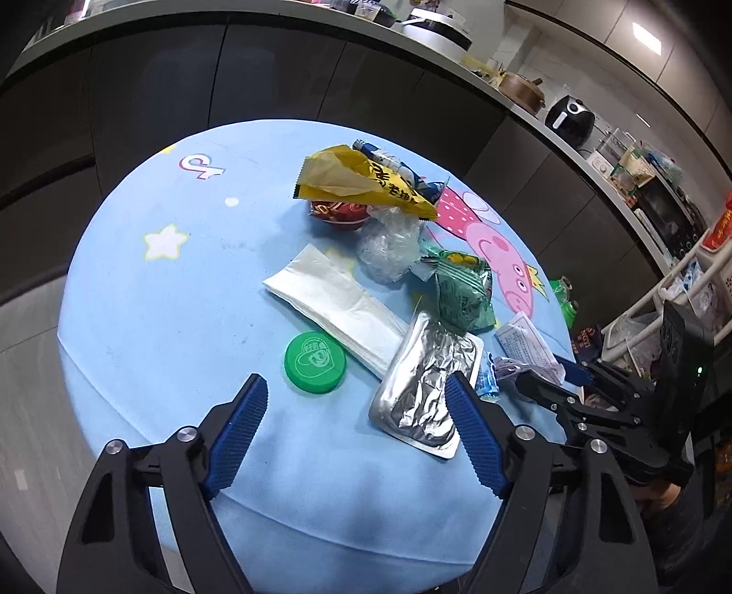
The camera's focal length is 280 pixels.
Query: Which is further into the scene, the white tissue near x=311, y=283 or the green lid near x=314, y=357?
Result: The white tissue.
